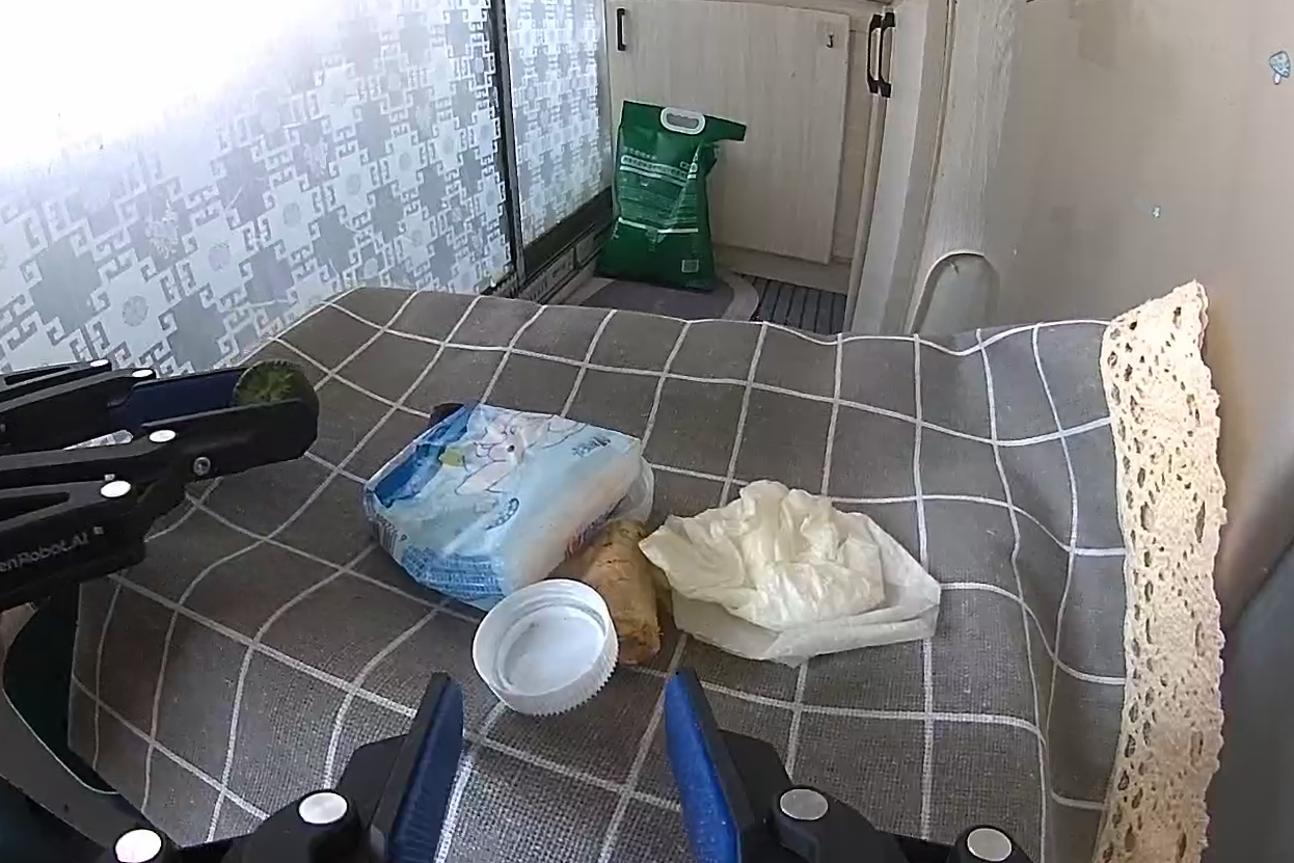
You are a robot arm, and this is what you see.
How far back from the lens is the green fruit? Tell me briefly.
Roughly 18 centimeters from the viewpoint.
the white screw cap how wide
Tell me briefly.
Probably around 3 centimeters.
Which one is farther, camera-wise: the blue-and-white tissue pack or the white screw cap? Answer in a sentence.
That's the blue-and-white tissue pack.
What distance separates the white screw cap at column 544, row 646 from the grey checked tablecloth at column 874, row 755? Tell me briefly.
~8 centimeters
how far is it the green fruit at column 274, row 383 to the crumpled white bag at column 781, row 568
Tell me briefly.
15 centimeters or so.
